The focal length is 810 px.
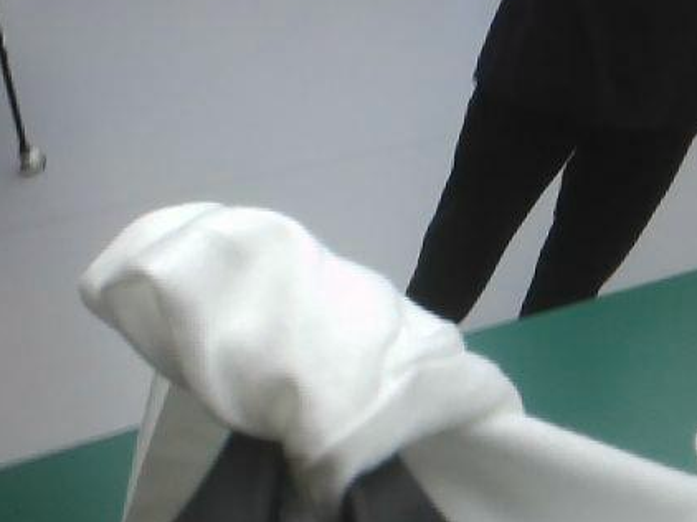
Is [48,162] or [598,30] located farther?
[48,162]

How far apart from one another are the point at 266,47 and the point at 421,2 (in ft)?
2.62

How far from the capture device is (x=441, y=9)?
3545mm

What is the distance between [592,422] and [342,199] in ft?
5.43

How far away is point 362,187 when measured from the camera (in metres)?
2.46

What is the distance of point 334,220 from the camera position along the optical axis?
7.631 ft

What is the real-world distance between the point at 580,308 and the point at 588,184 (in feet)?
2.12

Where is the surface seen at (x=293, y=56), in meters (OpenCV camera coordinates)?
(-0.216, -0.798, 3.173)

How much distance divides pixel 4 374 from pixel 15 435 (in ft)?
0.65

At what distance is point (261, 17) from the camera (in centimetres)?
346.7

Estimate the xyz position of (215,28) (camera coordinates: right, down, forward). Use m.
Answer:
(-0.554, -0.969, 3.373)

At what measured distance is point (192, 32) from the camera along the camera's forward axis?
3.34 metres

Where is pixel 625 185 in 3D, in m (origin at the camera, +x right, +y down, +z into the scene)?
(0.499, -0.137, 1.512)

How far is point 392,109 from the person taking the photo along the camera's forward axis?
9.348ft

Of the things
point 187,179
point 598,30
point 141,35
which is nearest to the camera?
point 598,30

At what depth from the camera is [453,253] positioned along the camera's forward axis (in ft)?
5.48

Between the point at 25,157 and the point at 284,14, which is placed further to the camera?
the point at 284,14

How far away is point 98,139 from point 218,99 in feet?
1.51

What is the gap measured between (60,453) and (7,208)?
5.974 ft

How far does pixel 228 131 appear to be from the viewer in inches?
107.34

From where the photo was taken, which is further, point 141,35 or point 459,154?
point 141,35

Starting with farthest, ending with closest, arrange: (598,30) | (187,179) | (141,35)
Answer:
(141,35)
(187,179)
(598,30)

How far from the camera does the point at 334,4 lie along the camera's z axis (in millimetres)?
3582
